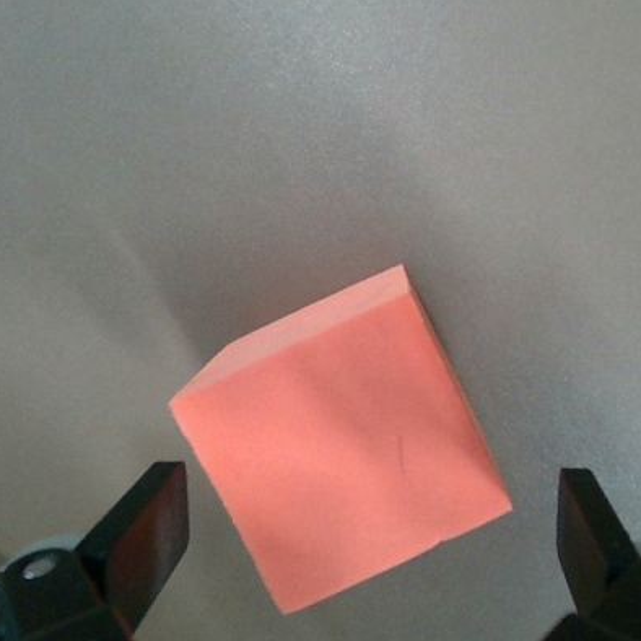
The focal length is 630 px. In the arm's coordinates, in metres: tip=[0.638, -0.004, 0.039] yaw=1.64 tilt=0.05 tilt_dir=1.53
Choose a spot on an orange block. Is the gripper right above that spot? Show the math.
Orange block: at (344, 433)
Spot straight below the gripper: (373, 499)
Gap right in the picture ≈ -0.006 m
Gap up in the picture ≈ 0.025 m
Picture right, in the arm's axes = (cos(yaw), sin(yaw)) = (cos(1.64), sin(1.64)) = (-0.069, 0.998)
Picture up, in the arm's axes = (-sin(yaw), cos(yaw)) = (-0.998, -0.069)
Move = gap right × picture right + gap up × picture up = -0.006 × (-0.069, 0.998) + 0.025 × (-0.998, -0.069) = (-0.025, -0.008) m
Target = tip + move = (0.638, -0.004) + (-0.025, -0.008) = (0.613, -0.012) m
Distance to move = √((-0.025)² + (-0.008)²) = 0.026 m
Lined up (within 0.02 m)? 0.026 ≥ 0.02, so no
